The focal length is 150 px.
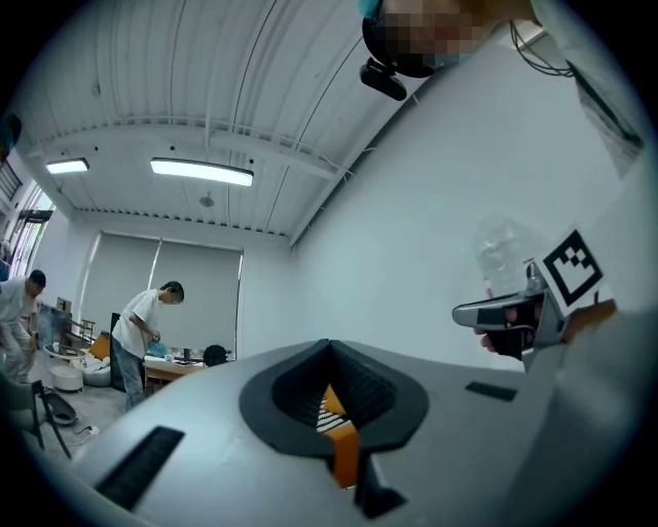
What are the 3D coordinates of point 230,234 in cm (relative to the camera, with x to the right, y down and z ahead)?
(-200.1, -60.1, 286.7)

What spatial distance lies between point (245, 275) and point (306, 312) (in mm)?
1421

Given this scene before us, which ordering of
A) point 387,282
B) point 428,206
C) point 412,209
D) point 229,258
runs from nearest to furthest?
point 428,206 < point 412,209 < point 387,282 < point 229,258

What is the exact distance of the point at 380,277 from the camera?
126.0cm

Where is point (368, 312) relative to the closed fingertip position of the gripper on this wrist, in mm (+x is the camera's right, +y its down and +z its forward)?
(353, 384, 1212)

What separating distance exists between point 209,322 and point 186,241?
163.7cm

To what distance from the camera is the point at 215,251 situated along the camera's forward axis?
2766 millimetres

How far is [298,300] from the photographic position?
2908mm

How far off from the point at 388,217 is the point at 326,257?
1083 millimetres

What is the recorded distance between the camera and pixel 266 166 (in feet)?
5.752

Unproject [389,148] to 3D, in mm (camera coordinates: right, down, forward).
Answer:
(607, -1141, 1280)

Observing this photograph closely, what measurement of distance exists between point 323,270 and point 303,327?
1.137 m

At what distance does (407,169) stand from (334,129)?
96.6cm

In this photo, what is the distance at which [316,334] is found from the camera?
213.7cm

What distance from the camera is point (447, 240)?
2.626ft

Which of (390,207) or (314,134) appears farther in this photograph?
(314,134)

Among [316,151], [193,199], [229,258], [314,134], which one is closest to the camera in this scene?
[314,134]

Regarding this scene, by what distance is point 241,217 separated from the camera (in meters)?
2.651

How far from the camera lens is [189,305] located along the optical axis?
7.416 ft

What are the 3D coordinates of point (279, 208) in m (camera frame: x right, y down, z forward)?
(-0.850, -0.955, 2.549)

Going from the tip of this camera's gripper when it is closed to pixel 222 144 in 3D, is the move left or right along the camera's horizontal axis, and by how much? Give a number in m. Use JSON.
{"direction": "left", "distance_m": 1.105}

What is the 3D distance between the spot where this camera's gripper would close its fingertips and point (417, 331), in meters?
1.053

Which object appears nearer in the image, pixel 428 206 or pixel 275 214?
pixel 428 206

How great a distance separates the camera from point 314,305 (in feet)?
7.528

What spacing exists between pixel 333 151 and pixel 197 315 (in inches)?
136.02

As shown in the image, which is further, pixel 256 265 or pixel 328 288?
pixel 256 265

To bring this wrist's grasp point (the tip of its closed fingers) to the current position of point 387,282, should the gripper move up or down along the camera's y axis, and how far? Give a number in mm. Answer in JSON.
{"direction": "down", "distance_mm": 101}
